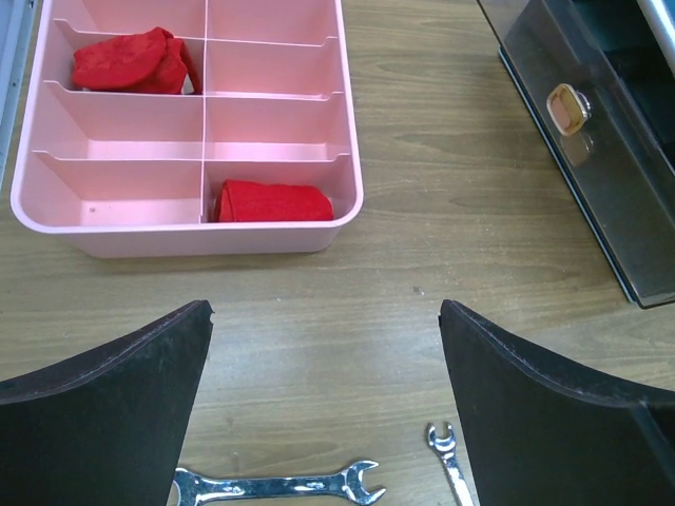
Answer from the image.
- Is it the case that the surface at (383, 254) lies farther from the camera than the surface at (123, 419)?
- Yes
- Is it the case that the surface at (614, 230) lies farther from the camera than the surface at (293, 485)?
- Yes
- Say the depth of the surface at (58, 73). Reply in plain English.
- About 318 mm.
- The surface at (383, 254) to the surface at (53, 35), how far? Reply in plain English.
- 320 mm
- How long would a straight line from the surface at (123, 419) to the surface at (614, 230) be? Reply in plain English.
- I get 456 mm.
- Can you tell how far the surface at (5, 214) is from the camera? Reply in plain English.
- Somewhere near 342 mm.
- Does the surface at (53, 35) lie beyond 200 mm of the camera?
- Yes
